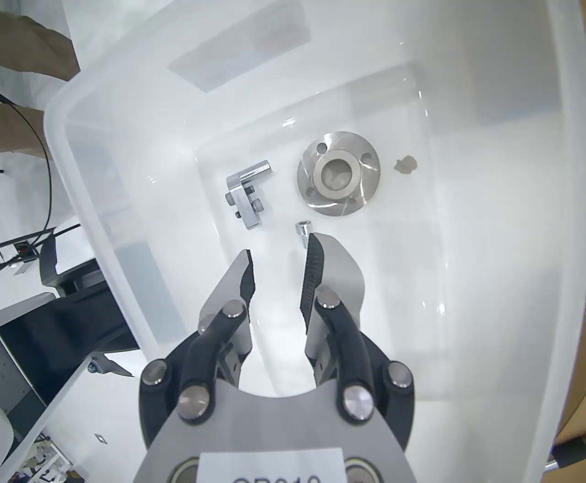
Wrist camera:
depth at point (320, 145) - 16.2 cm
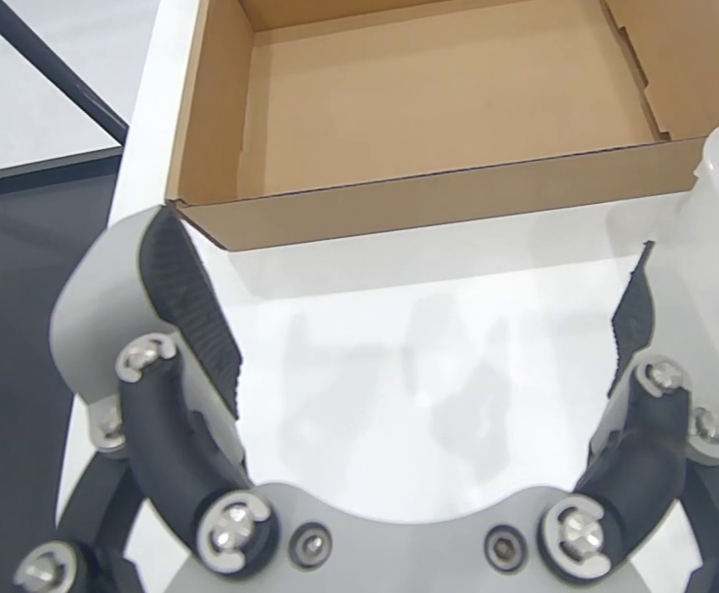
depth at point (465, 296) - 27.2 cm
